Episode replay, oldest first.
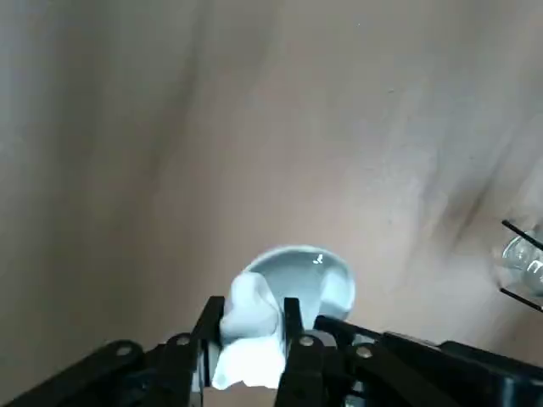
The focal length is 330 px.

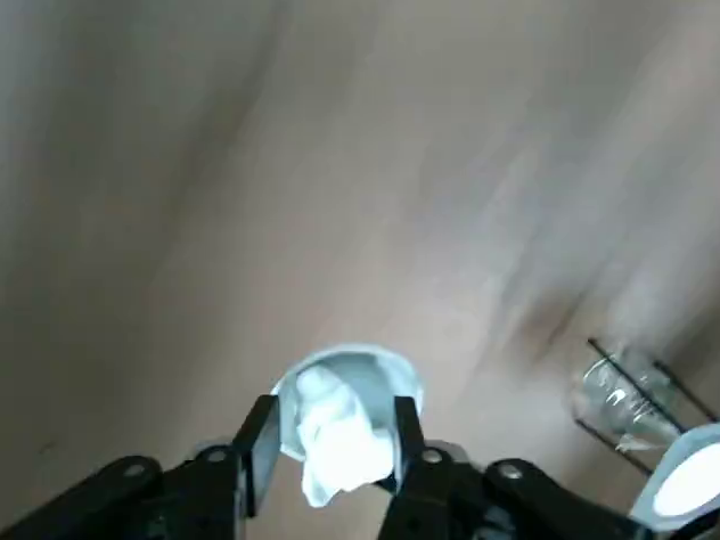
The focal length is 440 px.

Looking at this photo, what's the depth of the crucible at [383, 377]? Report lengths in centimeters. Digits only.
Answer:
16.1
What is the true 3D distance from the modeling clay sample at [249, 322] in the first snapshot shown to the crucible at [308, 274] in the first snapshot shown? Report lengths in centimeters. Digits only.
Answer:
5.4
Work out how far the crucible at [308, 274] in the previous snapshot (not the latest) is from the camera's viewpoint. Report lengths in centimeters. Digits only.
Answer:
17.8
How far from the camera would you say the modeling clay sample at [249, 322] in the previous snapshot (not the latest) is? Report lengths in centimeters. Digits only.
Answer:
13.4
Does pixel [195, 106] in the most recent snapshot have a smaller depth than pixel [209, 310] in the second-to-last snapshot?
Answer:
No
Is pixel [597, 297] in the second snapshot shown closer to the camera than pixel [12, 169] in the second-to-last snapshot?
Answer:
No
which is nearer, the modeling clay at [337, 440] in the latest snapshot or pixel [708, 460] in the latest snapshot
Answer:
modeling clay at [337, 440] in the latest snapshot
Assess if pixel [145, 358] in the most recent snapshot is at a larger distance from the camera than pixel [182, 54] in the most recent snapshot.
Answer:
Yes
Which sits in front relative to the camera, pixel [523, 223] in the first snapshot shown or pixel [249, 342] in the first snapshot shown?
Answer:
pixel [249, 342] in the first snapshot shown
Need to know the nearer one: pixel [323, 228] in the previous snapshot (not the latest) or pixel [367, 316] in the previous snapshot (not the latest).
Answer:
pixel [323, 228] in the previous snapshot (not the latest)
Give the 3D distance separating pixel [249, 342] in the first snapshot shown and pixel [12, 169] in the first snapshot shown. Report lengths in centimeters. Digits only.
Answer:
25.7
